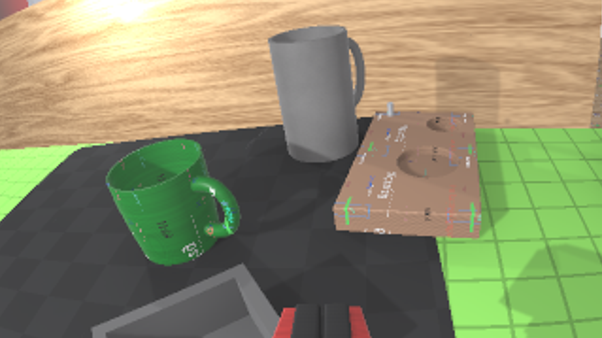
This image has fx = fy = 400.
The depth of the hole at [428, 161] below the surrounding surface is 0.007 m.
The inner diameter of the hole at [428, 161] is 0.050 m.
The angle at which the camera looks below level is 29 deg.
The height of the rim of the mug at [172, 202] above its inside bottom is 0.061 m.
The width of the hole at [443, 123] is 0.034 m.
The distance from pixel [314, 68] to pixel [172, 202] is 0.160 m.
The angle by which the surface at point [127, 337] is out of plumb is 1 deg.
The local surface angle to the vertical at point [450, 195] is 90 deg.
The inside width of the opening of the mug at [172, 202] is 0.071 m.
